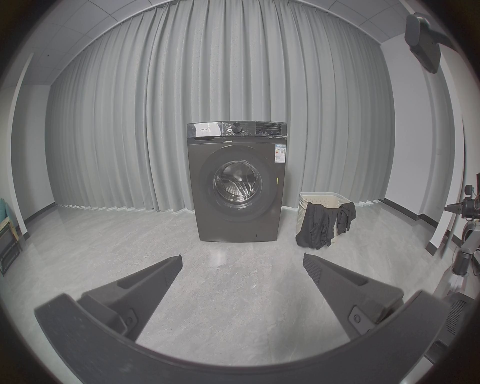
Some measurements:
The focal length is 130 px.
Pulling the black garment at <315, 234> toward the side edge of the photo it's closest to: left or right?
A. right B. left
A. right
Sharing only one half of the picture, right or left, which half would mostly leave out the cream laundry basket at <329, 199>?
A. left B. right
A. left
